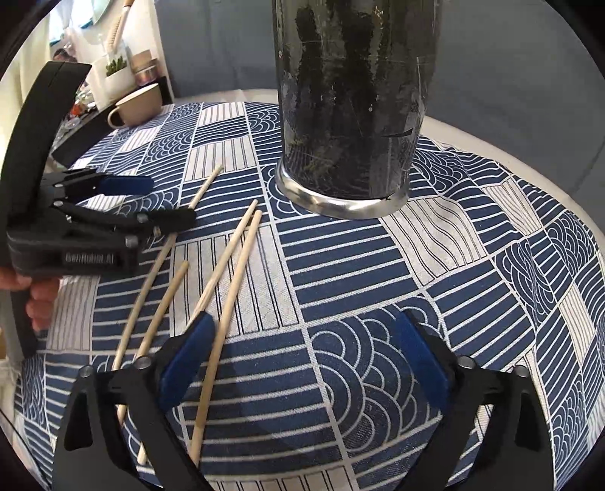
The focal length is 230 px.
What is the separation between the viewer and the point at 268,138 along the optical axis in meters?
0.238

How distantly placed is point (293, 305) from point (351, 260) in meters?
0.045

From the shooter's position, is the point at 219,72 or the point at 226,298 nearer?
the point at 226,298

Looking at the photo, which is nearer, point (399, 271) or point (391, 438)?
point (391, 438)

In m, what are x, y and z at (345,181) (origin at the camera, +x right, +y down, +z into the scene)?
(0.029, -0.046, 0.147)

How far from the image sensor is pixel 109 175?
14.2 cm

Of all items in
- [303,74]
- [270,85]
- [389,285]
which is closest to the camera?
[303,74]

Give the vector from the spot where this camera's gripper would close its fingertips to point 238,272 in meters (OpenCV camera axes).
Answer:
(-0.039, -0.024, 0.007)

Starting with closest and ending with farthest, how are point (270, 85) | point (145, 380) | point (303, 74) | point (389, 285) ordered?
point (145, 380) → point (303, 74) → point (389, 285) → point (270, 85)

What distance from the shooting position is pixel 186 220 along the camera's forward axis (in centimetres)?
15.0

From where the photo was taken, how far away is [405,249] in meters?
0.144

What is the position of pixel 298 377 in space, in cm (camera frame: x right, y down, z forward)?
(-0.2, 6.1, 10.2)

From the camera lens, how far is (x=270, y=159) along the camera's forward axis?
0.211 m

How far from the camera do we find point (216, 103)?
1.084ft

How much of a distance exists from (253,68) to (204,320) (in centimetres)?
44.4

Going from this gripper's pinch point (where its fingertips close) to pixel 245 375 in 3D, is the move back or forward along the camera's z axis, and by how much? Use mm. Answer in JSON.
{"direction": "back", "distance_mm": 28}

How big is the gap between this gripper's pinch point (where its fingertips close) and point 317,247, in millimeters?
44

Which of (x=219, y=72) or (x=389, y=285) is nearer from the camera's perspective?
(x=389, y=285)

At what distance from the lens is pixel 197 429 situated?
3.23 inches

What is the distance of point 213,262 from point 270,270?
38 millimetres

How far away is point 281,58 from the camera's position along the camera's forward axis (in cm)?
10.4

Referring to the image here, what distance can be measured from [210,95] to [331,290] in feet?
1.704

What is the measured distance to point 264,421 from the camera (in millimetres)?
88

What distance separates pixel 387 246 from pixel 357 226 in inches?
1.00

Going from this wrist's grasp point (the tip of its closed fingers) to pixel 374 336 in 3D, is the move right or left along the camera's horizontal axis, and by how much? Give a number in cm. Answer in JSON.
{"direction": "right", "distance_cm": 3.7}

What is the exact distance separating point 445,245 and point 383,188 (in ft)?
0.200

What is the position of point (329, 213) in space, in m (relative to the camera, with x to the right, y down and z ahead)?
(0.020, -0.027, 0.163)
